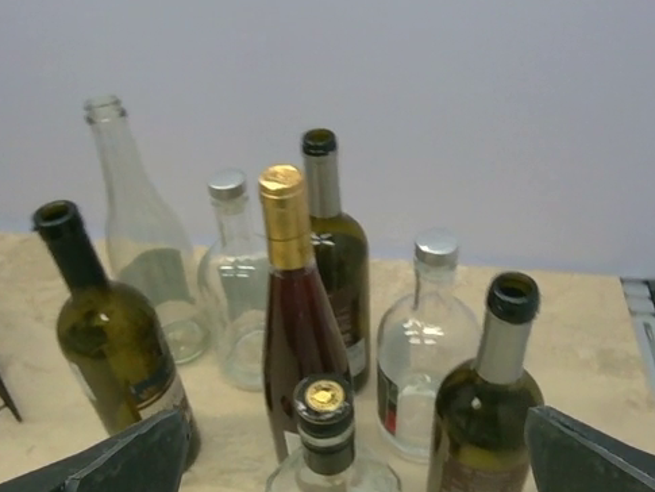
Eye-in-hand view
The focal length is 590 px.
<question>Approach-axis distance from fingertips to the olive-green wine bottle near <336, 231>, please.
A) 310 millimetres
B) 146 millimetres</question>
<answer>A</answer>
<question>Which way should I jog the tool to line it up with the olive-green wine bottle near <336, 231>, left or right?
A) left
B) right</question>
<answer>A</answer>
